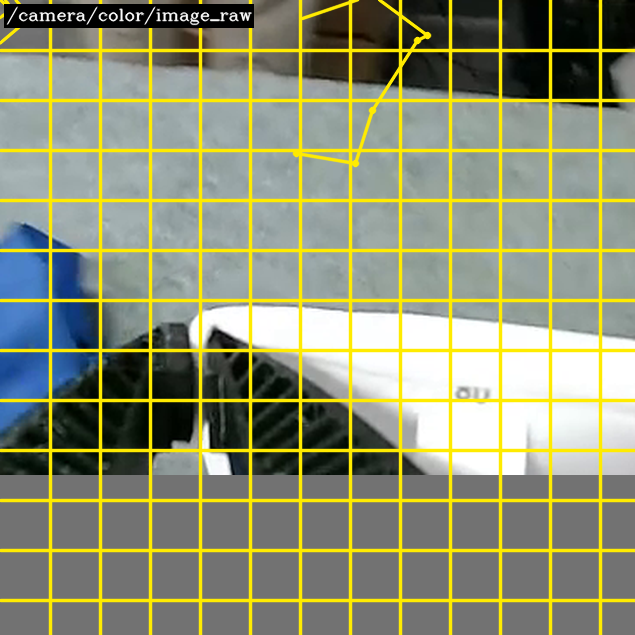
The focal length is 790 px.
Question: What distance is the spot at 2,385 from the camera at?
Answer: 38.6 cm

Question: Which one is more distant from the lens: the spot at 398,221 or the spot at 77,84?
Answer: The spot at 77,84

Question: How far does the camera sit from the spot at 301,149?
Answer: 53.6 cm

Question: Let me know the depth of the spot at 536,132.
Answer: 54.2 cm

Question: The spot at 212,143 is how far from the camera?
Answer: 54.1 cm

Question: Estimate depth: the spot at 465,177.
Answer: 52.1 cm

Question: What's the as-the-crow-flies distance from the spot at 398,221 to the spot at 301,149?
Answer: 8.6 cm

